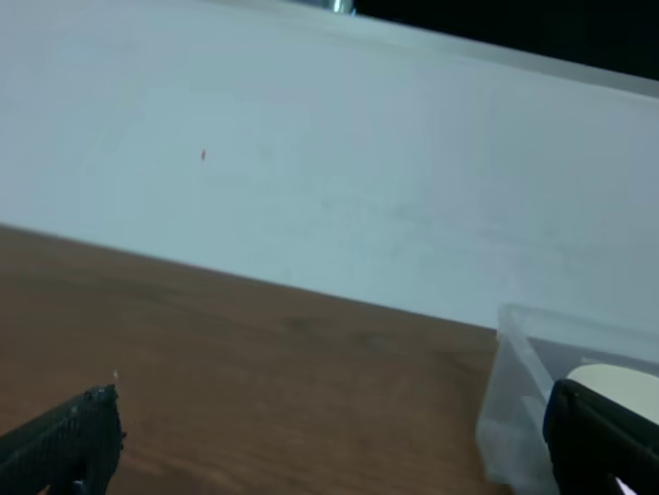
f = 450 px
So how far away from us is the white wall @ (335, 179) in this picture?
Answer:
24.0 in
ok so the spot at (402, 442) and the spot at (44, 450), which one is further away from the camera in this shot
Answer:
the spot at (402, 442)
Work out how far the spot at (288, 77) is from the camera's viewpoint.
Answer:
22.4 in
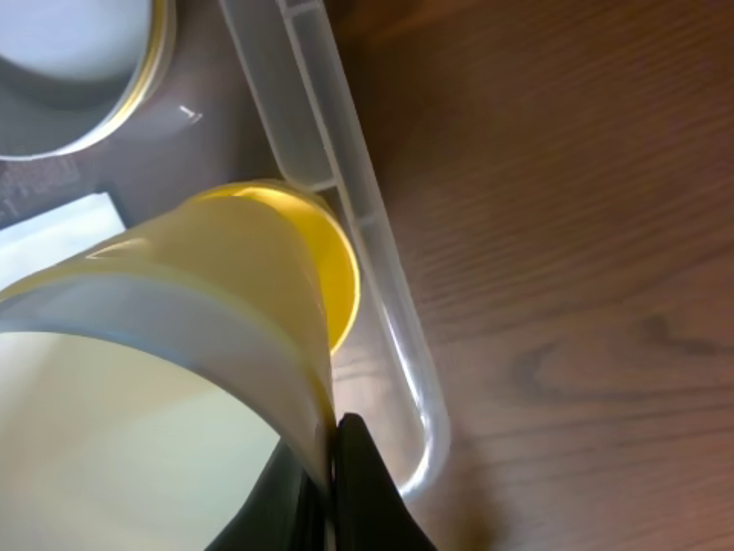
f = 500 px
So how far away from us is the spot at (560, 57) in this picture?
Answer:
9.4 in
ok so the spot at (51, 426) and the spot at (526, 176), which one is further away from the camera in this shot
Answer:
the spot at (526, 176)
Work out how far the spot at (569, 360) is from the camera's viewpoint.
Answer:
11.4 in
